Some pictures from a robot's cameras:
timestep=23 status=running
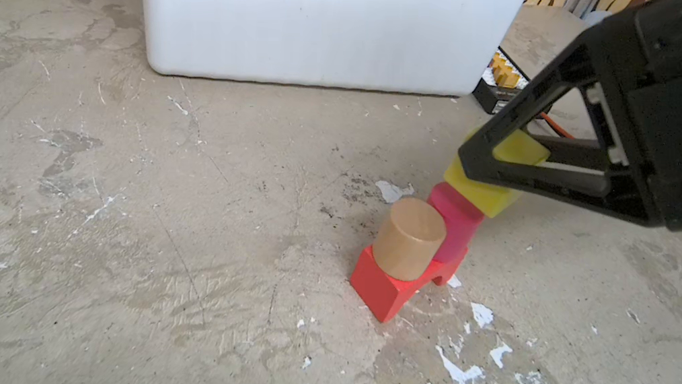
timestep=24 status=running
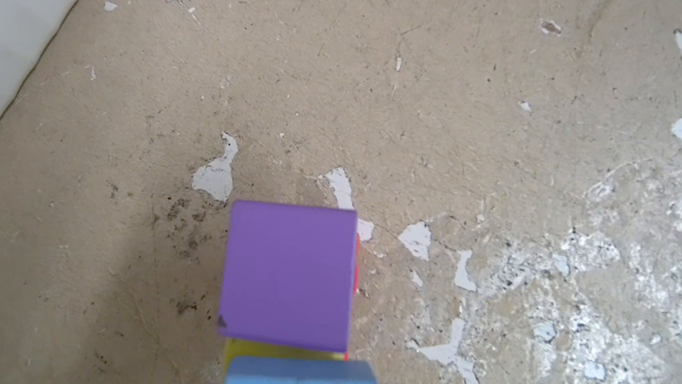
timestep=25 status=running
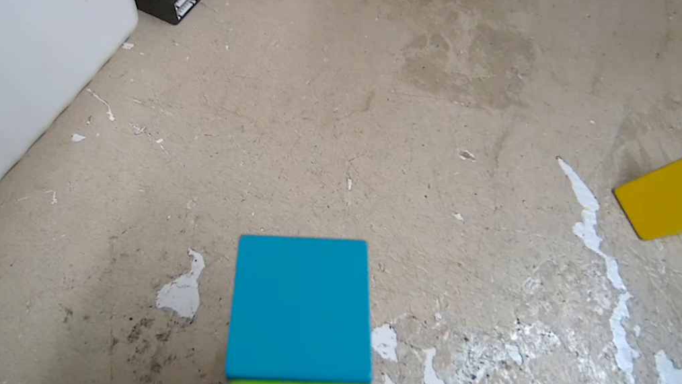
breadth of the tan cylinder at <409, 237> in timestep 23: 29 mm
